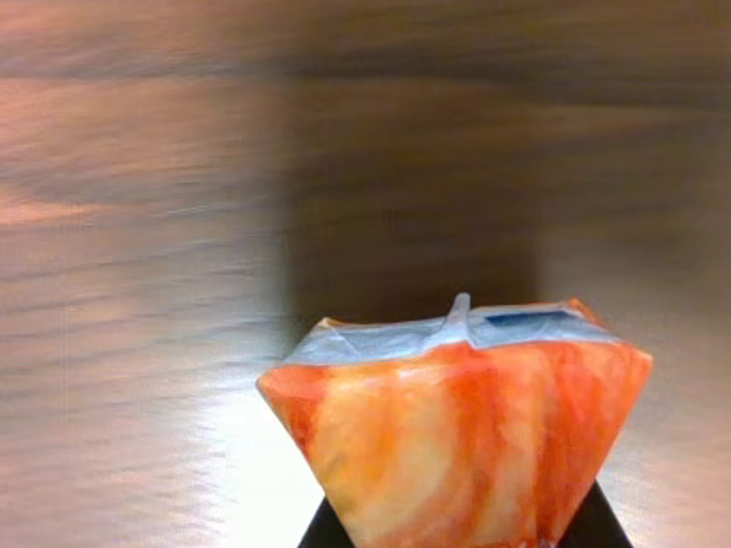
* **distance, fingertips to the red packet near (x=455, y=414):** 0.036 meters.
